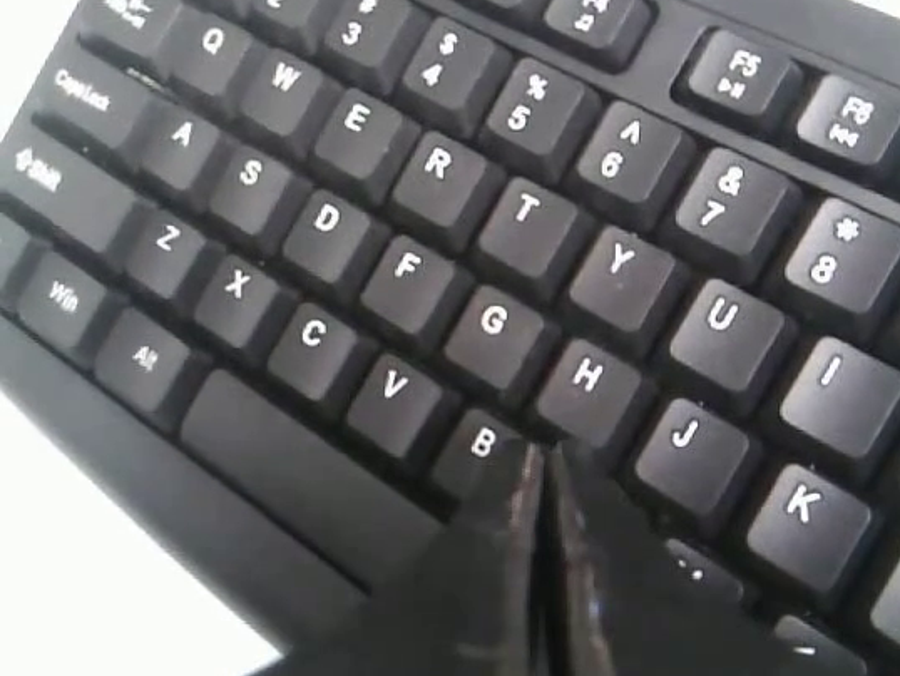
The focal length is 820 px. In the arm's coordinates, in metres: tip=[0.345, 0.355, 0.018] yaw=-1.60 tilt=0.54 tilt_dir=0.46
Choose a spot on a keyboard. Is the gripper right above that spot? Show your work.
Keyboard: pixel (362, 213)
Where the gripper would land: (564, 532)
Error right in the image ≈ -0.039 m
Error up in the image ≈ 0.055 m
Image right, in the arm's axes = (cos(yaw), sin(yaw)) = (cos(-1.60), sin(-1.60)) = (-0.029, -1.000)
Image up, in the arm's axes = (-sin(yaw), cos(yaw)) = (1.000, -0.029)
Move = error right × image right + error up × image up = -0.039 × (-0.029, -1.000) + 0.055 × (1.000, -0.029) = (0.056, 0.037) m
Goal = tip + move = (0.345, 0.355) + (0.056, 0.037) = (0.401, 0.392) m
Distance to move = √(0.056² + 0.037²) = 0.067 m
Lined up (within 0.02 m)? 0.067 ≥ 0.02, so no
